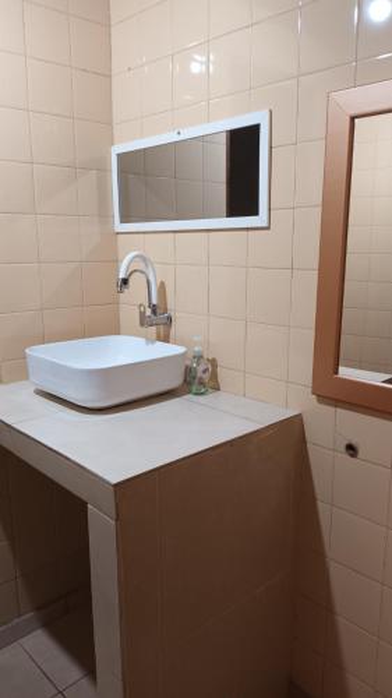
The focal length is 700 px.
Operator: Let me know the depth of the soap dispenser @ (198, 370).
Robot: 1930mm from the camera.
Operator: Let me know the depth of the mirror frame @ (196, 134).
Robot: 1890mm from the camera.
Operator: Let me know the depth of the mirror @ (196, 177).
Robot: 1933mm from the camera.
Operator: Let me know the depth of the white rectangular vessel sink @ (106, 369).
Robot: 1715mm from the camera.
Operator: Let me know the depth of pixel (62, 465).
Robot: 1550mm from the camera.
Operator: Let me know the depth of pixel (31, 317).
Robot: 2070mm from the camera.
